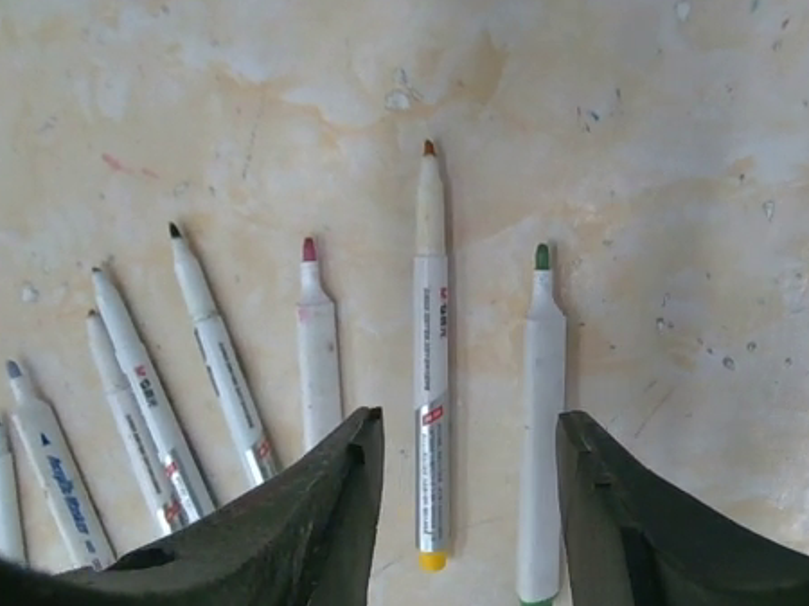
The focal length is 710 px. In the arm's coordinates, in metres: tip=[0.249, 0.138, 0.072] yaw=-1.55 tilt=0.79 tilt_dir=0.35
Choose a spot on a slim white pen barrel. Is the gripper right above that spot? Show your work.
Slim white pen barrel: pixel (545, 371)
Spot straight below the gripper: (538, 368)
Offset right in the picture ≈ 0.002 m
Offset up in the picture ≈ 0.000 m
Picture right, in the arm's axes = (cos(yaw), sin(yaw)) = (cos(-1.55), sin(-1.55)) = (0.021, -1.000)
Picture up, in the arm's axes = (-sin(yaw), cos(yaw)) = (1.000, 0.021)
Move = offset right × picture right + offset up × picture up = 0.002 × (0.021, -1.000) + 0.000 × (1.000, 0.021) = (0.000, -0.002) m
Goal = tip + move = (0.249, 0.138) + (0.000, -0.002) = (0.249, 0.136) m
Length of the move = √(0.000² + (-0.002)²) = 0.002 m
Lined up (within 0.02 m)? 0.002 < 0.02, so yes
